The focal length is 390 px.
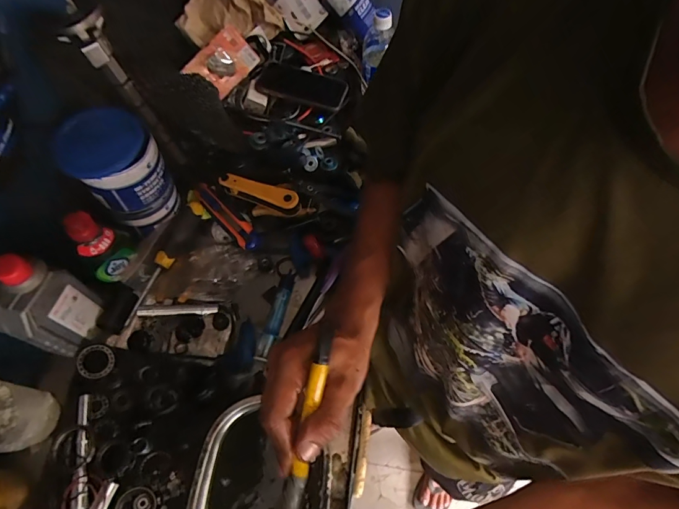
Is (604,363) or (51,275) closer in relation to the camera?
(604,363)

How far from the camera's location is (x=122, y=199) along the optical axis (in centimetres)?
48.6

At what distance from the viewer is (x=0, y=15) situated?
346 mm

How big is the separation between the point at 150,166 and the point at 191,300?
191 mm

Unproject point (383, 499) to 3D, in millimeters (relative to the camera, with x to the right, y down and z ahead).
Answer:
(137, 755, 1189)

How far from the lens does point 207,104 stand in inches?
21.43

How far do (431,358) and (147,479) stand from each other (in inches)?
14.63

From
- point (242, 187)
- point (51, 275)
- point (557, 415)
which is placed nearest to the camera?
point (557, 415)

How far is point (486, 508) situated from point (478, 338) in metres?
0.168

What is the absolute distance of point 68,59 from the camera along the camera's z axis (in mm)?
416

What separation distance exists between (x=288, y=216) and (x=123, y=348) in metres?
0.296

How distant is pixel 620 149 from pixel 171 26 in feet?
2.327

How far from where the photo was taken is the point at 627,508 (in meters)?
0.303

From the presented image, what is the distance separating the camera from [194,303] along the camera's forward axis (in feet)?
1.807

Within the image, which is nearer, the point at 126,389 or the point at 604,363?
the point at 604,363

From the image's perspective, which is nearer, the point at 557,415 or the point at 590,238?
the point at 590,238

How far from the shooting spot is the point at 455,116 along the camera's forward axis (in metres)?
0.228

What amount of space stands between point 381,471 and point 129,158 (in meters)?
1.180

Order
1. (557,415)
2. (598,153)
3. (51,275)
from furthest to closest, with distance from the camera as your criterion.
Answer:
(51,275)
(557,415)
(598,153)

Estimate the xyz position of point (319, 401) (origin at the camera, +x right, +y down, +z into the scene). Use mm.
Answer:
(-16, 113, 298)

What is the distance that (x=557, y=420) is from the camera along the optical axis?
0.255 m

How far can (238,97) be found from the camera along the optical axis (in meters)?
0.672

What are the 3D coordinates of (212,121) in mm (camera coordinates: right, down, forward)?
(-178, -187, 542)
